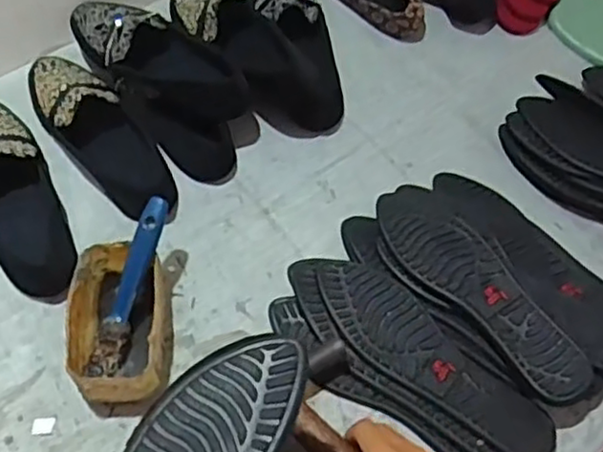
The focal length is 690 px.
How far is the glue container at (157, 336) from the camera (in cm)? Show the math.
Edge pixels: (120, 241), (119, 404)
True span parallel to the image plane: about 14.3 cm
Apparent span = sqrt((120 - 119)^2 + (404 - 241)^2) = 163 px
Depth = focal length * true span / apparent span = 690 * 14.3 / 163 = 60.5 cm
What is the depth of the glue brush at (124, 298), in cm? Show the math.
Edge pixels: (154, 197), (102, 376)
True span parallel to the image plane: about 16.2 cm
Apparent span = sqrt((154 - 102)^2 + (376 - 197)^2) = 186 px
Depth = focal length * true span / apparent span = 690 * 16.2 / 186 = 60.1 cm
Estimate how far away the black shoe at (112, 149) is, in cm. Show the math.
Edge pixels: (36, 59), (172, 218)
True span parallel to the image plane: about 21.8 cm
Apparent span = sqrt((172 - 36)^2 + (218 - 59)^2) = 209 px
Depth = focal length * true span / apparent span = 690 * 21.8 / 209 = 72.0 cm
